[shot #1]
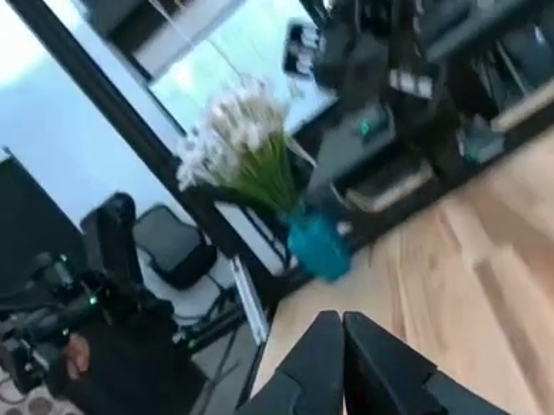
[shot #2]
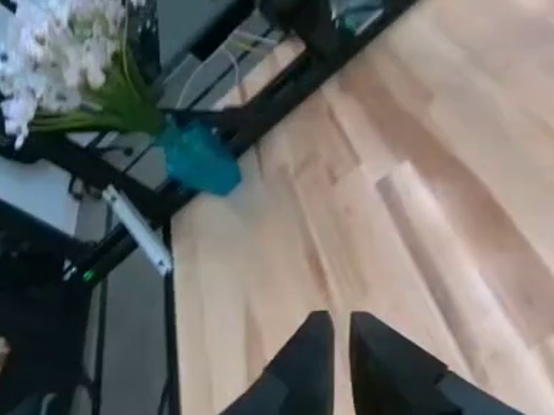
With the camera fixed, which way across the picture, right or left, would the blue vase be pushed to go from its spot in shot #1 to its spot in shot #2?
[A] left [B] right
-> A
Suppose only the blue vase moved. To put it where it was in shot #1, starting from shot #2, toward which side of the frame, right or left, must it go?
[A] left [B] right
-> B
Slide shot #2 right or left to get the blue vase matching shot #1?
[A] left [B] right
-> B
